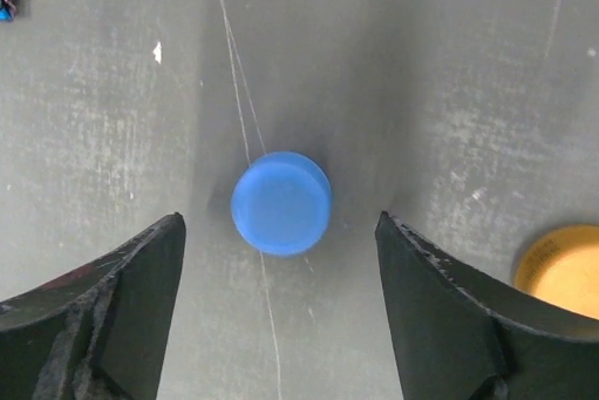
1. From the wrist camera view, is the orange cap at (583,269) on the gripper's left side? Write 1 for yes and 0 for no.
0
2. How far must the jaws travel forward to reach the level of the blue cap at (281,202)? Answer in mm. Digits only.
6
